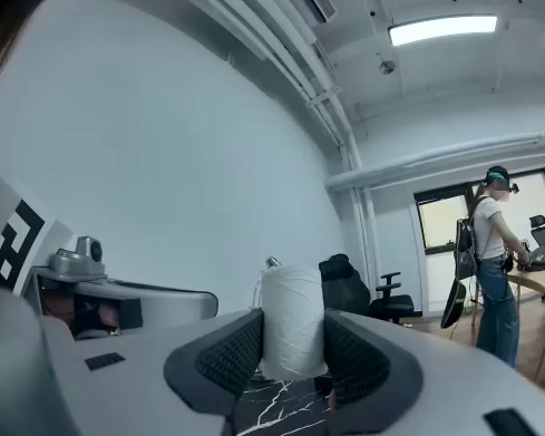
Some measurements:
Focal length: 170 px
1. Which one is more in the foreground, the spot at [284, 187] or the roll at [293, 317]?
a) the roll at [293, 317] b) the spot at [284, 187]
a) the roll at [293, 317]
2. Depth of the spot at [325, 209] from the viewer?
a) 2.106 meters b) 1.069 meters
a) 2.106 meters
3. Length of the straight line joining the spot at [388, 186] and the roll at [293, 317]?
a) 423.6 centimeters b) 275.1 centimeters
b) 275.1 centimeters
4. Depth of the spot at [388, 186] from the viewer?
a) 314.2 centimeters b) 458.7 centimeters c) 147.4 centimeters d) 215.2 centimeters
d) 215.2 centimeters
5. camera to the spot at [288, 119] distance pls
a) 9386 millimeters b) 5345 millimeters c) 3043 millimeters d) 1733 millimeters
d) 1733 millimeters
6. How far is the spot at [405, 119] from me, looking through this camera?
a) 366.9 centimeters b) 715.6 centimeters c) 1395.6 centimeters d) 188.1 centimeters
d) 188.1 centimeters
